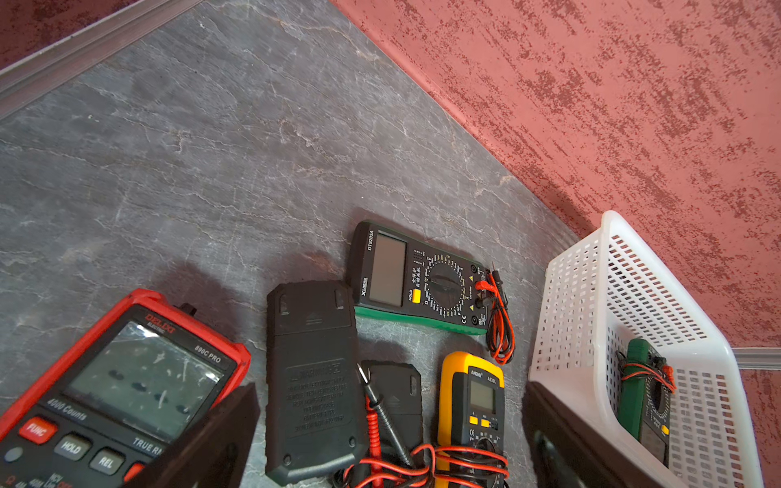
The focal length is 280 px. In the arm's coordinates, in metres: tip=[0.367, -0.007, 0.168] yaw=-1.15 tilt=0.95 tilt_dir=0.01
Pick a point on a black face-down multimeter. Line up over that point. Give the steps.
Black face-down multimeter: at (312, 380)
Going straight down, the gripper lands at: (307, 377)
Offset right in the picture ≈ 0.003 m
Offset up in the picture ≈ -0.001 m
Picture right, in the arm's axes = (cos(yaw), sin(yaw)) = (cos(-1.15), sin(-1.15)) = (0.408, -0.913)
Picture up, in the arm's axes = (-sin(yaw), cos(yaw)) = (0.913, 0.408)
Move = offset right × picture right + offset up × picture up = 0.003 × (0.408, -0.913) + (-0.001) × (0.913, 0.408) = (0.000, -0.003) m
New position = tip + move = (0.367, -0.007) + (0.000, -0.003) = (0.367, -0.010) m
Distance to move = √(0.000² + (-0.003)²) = 0.003 m
Lined up before moving (within 0.02 m)? 0.003 < 0.02, so yes
